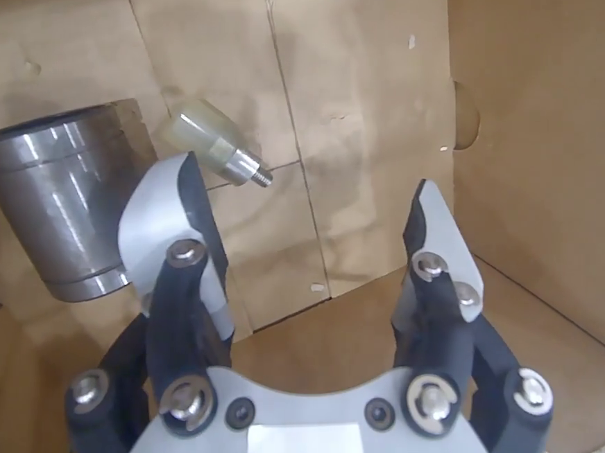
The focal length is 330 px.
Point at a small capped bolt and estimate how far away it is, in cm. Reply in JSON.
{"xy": [211, 144], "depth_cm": 17.0}
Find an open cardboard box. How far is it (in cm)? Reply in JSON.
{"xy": [591, 100], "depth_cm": 14.3}
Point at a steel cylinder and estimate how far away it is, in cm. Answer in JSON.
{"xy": [53, 211], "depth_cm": 11.6}
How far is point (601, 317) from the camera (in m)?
0.169
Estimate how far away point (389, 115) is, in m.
0.213
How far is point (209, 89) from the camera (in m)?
0.170
